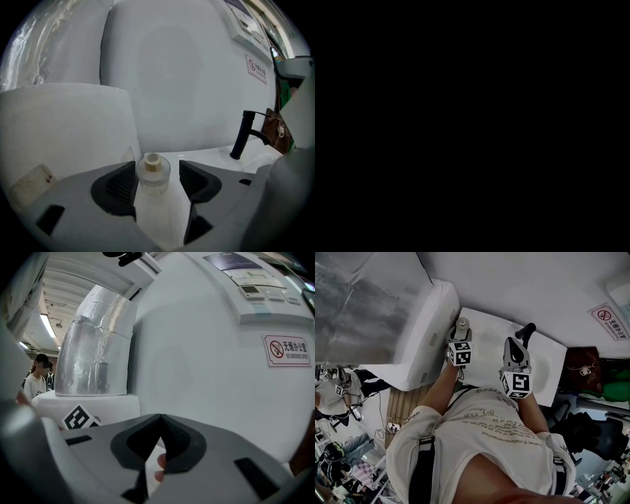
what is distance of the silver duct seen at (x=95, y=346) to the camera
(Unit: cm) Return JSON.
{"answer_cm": 30.4}
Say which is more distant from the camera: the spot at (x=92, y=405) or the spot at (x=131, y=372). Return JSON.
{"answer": "spot at (x=131, y=372)"}
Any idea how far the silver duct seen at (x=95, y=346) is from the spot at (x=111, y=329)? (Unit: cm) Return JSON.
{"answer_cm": 13.8}
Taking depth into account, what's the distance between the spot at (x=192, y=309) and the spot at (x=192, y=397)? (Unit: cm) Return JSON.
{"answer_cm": 41.5}
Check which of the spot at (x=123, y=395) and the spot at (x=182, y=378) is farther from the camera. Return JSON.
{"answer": "spot at (x=123, y=395)"}
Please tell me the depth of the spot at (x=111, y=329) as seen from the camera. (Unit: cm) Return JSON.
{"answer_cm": 35.5}
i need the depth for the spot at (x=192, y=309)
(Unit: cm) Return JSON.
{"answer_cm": 28.9}
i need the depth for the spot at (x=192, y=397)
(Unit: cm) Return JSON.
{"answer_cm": 27.3}
